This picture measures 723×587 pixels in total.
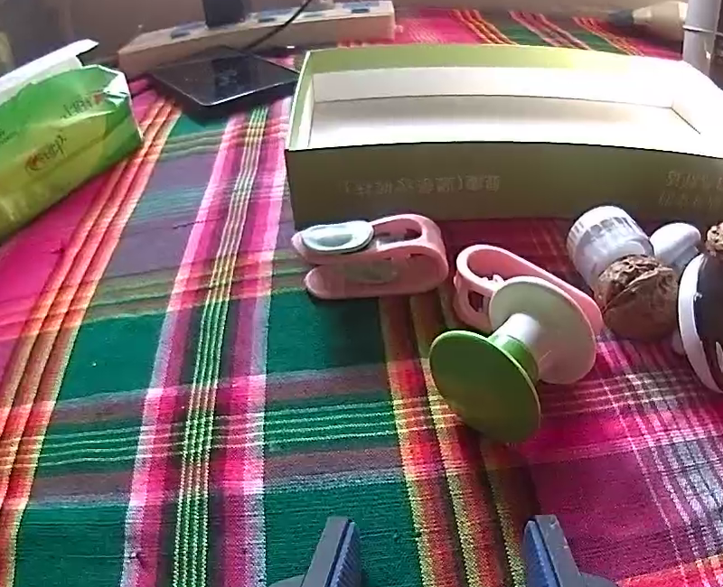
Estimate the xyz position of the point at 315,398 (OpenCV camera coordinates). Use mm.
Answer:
(-13, 30, 158)

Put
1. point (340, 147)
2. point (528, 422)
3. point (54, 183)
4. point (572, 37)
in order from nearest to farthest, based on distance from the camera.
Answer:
1. point (528, 422)
2. point (340, 147)
3. point (54, 183)
4. point (572, 37)

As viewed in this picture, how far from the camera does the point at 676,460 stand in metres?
0.130

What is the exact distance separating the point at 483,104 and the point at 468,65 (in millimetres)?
27

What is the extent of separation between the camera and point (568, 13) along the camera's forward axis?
1.951ft

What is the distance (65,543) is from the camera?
12.6cm

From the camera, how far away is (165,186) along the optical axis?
0.270 m

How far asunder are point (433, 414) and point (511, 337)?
3.2 centimetres

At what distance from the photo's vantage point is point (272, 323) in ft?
0.602

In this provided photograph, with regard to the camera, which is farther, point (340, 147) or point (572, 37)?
point (572, 37)

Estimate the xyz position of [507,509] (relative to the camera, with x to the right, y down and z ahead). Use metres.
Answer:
(0.035, 0.052, 0.125)

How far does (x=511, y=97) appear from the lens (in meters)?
0.325

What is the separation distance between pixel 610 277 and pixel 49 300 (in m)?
0.214

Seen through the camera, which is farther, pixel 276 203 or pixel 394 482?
pixel 276 203

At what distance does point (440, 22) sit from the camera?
1.718 feet

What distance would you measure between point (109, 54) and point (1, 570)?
62.9 cm

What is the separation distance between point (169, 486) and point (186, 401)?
0.098 ft

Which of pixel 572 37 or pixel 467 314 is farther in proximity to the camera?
pixel 572 37

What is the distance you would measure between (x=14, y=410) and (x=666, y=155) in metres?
0.262

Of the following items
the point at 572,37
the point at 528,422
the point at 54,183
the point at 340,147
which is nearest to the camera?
the point at 528,422

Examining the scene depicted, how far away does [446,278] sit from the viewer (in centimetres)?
18.4

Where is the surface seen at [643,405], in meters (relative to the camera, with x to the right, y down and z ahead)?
(0.082, 0.031, 0.145)

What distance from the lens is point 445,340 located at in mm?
133
